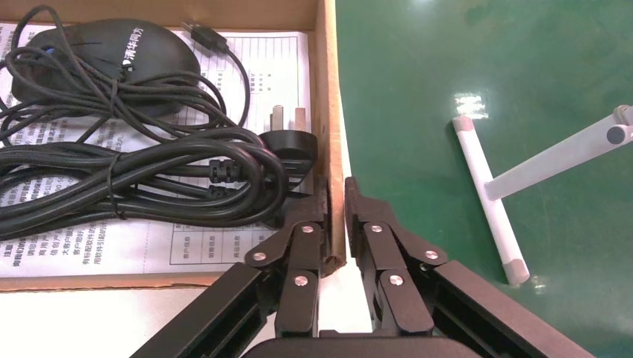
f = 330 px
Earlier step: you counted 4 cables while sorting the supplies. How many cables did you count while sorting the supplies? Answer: 4 cables
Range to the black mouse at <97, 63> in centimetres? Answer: Roughly 18.9 cm
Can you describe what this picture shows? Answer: My black gripper is at the edge of an open cardboard box holding a black mouse and coiled cables, with a green floor off to the right.
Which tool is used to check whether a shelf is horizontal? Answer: A spirit level
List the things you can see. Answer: I can see a cardboard box, a black computer mouse, black cables with plugs, a printed sheet, a white stand or leg, and my gripper.
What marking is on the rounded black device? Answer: It has white Chinese characters printed on it.
